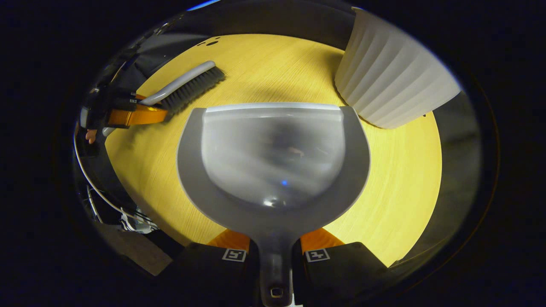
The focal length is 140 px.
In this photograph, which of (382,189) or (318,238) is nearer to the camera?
(318,238)

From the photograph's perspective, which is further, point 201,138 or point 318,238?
point 201,138

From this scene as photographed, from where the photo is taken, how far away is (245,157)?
0.157 m

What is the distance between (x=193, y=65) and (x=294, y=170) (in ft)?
1.135

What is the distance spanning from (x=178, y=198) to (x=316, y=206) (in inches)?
7.67

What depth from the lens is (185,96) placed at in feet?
0.547

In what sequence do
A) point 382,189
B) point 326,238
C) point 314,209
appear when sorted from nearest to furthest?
1. point 326,238
2. point 314,209
3. point 382,189

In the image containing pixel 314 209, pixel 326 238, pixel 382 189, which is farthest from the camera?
pixel 382 189

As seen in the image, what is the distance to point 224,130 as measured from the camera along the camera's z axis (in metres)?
0.160

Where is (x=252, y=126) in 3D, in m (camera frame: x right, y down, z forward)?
(-0.026, -0.042, 0.161)

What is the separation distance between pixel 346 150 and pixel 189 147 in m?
0.189

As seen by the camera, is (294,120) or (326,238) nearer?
(326,238)

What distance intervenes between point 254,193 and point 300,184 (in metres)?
0.054

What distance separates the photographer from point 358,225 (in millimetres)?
166

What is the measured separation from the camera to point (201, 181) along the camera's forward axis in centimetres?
13.3

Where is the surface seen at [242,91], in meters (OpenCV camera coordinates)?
(-0.051, -0.121, 0.196)

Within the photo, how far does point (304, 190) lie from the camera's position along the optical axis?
148 millimetres

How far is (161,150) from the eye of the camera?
0.570 feet

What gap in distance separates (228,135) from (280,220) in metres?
0.125

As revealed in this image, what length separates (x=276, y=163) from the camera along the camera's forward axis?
0.157 meters

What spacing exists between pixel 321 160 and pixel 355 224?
5.52 inches

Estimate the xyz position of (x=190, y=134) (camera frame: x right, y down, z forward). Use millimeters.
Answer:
(-101, -31, 140)

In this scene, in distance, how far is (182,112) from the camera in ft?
0.610
